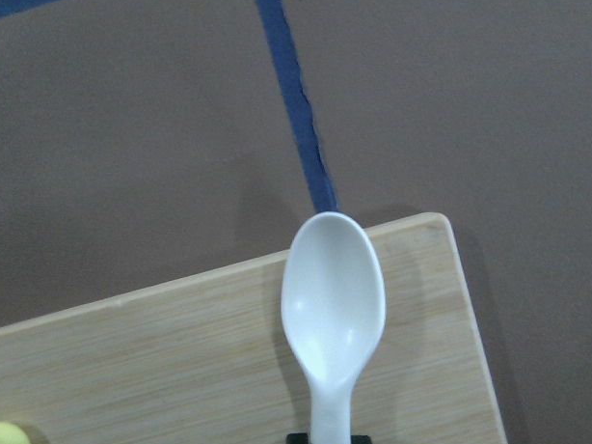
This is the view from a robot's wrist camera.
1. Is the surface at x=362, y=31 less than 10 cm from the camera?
No.
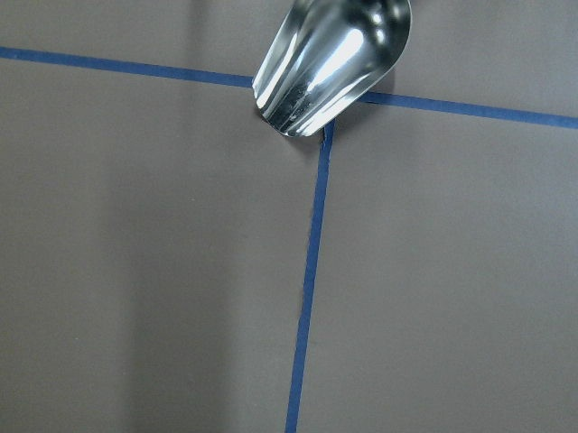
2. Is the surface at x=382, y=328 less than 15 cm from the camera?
No.
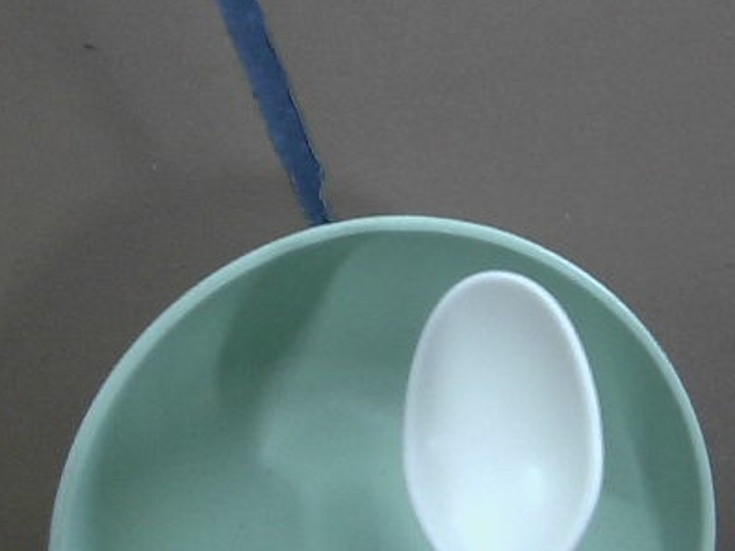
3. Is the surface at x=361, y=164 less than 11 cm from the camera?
No.
